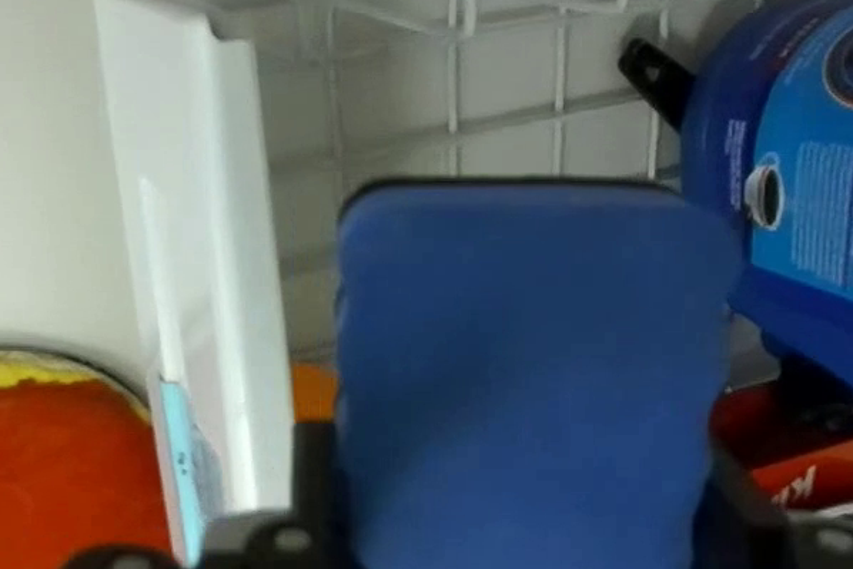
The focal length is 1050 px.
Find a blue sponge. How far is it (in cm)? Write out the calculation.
Position in the image: (534, 290)
Endpoints: (339, 445), (708, 452)
Size in pixels = √((708 - 339)² + (452 - 445)²) = 369 px
Physical size ≈ 5.2 cm
Distance from the camera = focal length · physical size / size in pixels = 1050 · 5.2 / 369 = 14.8 cm
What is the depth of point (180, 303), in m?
0.261
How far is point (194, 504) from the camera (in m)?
0.292
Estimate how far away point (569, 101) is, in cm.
39.3
